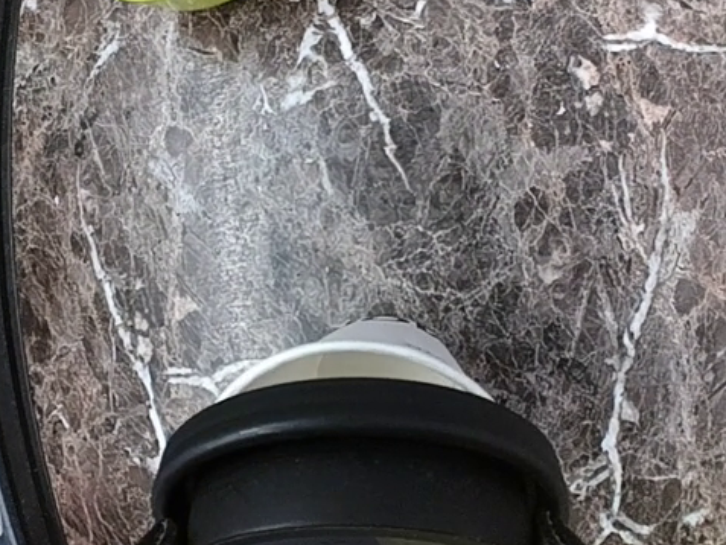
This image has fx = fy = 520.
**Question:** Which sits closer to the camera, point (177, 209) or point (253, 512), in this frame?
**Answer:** Point (253, 512)

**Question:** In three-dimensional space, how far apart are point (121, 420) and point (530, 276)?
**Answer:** Around 22.8 cm

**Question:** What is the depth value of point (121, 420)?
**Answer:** Around 26.3 cm

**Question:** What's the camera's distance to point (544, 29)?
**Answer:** Around 21.4 cm

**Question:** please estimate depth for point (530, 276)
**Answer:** Around 22.0 cm

